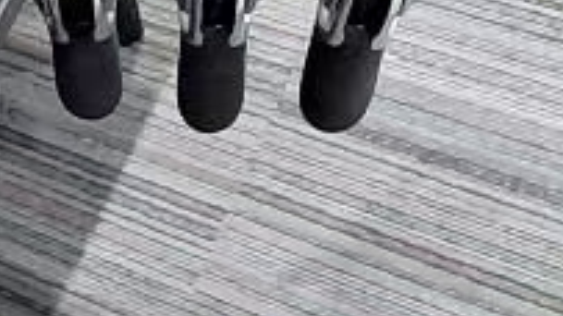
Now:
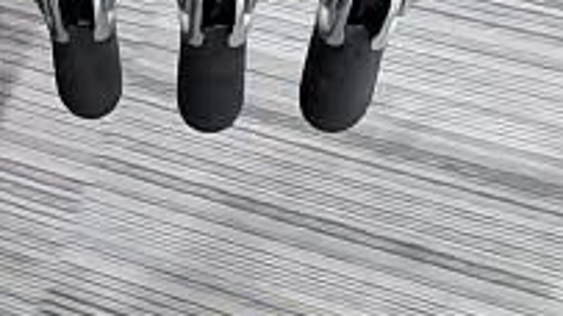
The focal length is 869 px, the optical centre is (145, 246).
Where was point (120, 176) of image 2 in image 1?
[263, 205]
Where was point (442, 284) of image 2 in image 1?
out of view
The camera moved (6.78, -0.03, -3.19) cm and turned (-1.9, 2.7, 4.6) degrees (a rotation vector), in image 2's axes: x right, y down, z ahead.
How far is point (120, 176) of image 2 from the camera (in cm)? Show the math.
Match in image 1: (263, 205)
Lens distortion: small
Corrected for the turn = (263, 205) rotated by (1.9, -2.7, -4.6) degrees = (217, 169)
Shift in x = 217 - 120 = 97 px
Pixels from centre = 217 - 145 = 72 px
Depth = (focal length * move right - pixels from centre * move ahead) / shift = (869 * 6.78 - 72 * (-3.19)) / 97 = (5891.82 - (-229.68)) / 97 = 6121.5 / 97 = 63.1 cm
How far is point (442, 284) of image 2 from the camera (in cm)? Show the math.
Match in image 1: out of view, so can't triangulate
Estimated depth ~ 56.8 cm
